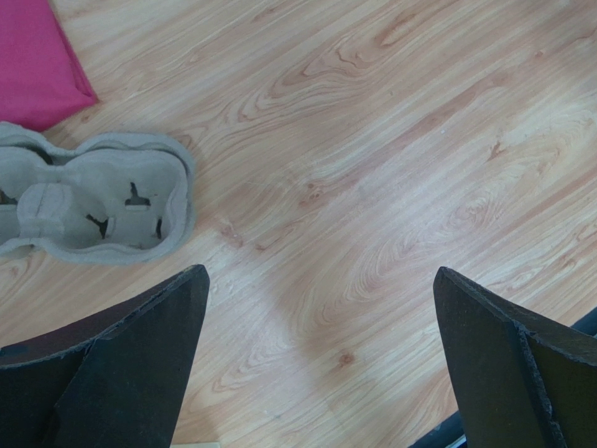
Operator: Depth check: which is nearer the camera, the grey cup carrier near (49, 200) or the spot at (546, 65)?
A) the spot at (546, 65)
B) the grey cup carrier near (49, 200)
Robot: B
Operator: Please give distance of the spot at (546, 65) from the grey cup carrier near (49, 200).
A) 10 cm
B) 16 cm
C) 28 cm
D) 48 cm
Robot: D
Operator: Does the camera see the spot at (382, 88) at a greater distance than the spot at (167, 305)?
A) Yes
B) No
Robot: A
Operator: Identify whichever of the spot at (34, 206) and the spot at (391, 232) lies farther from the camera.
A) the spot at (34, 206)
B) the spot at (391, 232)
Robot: B
